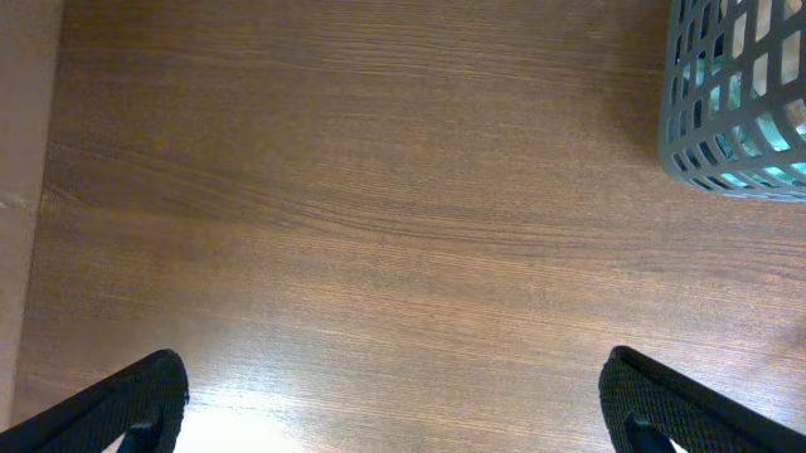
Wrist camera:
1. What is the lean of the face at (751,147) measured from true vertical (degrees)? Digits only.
10
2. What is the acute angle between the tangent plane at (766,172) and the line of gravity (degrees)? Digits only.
10
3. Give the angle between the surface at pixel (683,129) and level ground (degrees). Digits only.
80
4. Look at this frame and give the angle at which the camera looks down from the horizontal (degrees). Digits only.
82
